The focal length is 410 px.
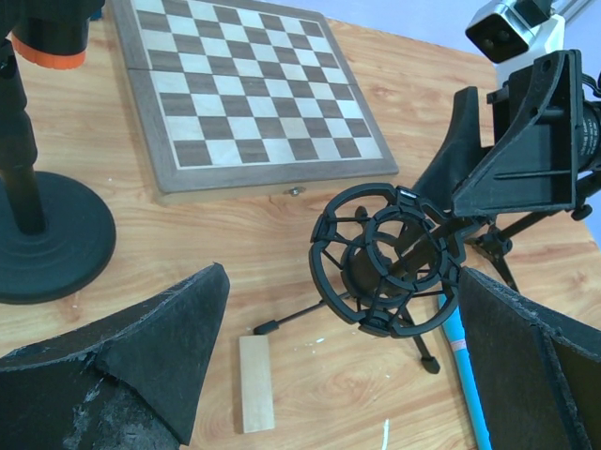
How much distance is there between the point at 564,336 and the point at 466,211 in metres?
0.169

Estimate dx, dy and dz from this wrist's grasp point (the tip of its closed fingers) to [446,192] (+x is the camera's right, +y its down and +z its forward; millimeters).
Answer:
(99, -44, 158)

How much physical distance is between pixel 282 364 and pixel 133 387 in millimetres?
291

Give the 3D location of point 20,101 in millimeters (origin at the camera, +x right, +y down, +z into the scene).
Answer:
(-139, -62, 217)

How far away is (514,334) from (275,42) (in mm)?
517

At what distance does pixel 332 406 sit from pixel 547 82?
0.308 meters

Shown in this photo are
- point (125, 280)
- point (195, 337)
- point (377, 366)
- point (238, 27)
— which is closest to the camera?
point (195, 337)

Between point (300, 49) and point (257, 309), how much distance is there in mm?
359

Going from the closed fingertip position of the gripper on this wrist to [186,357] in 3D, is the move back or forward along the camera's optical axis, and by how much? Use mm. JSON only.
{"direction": "back", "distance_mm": 33}

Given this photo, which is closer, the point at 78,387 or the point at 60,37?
the point at 78,387

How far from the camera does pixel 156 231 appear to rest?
0.380 meters

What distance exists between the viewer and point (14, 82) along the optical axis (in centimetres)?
20.7

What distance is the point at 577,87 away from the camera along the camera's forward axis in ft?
0.760

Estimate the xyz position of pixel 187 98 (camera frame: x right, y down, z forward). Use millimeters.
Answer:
(-115, -130, 433)

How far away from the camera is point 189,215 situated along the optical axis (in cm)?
39.9

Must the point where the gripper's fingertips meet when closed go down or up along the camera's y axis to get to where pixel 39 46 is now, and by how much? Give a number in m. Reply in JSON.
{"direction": "up", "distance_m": 0.108}

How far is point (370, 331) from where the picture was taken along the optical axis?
224mm

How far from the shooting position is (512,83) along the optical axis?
0.930 feet

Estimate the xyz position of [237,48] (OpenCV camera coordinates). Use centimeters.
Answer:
(-7.5, -21.3, 49.9)

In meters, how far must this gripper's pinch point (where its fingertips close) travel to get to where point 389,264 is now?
0.097

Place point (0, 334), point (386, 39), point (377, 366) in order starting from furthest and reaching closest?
point (386, 39) > point (377, 366) > point (0, 334)

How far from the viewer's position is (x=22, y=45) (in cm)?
21.8

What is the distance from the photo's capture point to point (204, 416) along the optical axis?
12.68 inches

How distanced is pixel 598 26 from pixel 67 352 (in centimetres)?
96.7

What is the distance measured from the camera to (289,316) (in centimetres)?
38.8

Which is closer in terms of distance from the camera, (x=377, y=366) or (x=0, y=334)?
(x=0, y=334)

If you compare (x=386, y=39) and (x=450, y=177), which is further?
(x=386, y=39)
